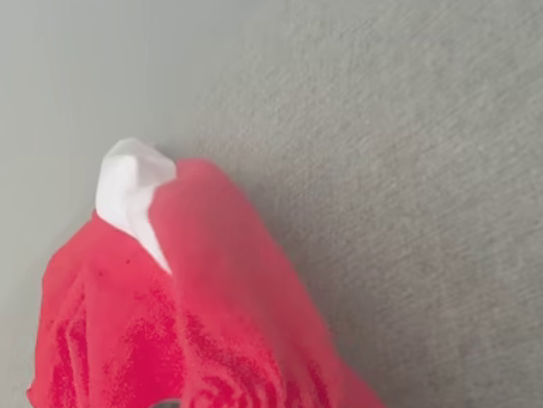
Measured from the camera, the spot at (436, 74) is 20.1cm away.
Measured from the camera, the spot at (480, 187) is 16.9cm away.
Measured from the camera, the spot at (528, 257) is 15.0cm away.
